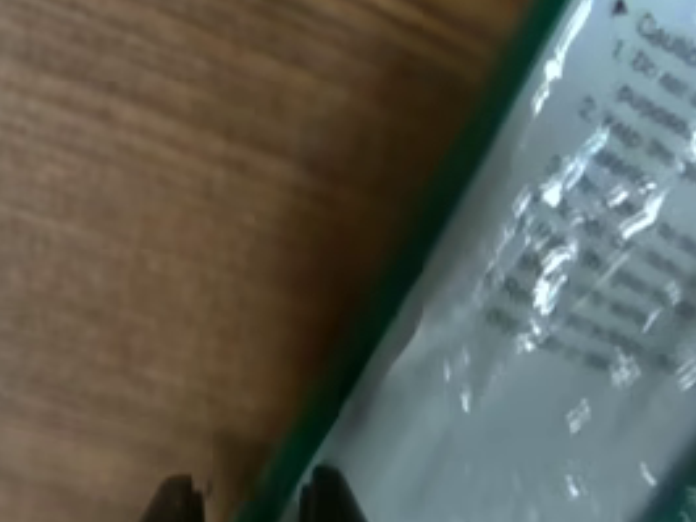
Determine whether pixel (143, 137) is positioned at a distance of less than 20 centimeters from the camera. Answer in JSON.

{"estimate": true}

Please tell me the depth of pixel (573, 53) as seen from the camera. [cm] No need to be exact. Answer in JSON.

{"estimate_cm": 10}

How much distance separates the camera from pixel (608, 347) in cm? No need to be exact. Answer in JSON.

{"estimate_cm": 11}

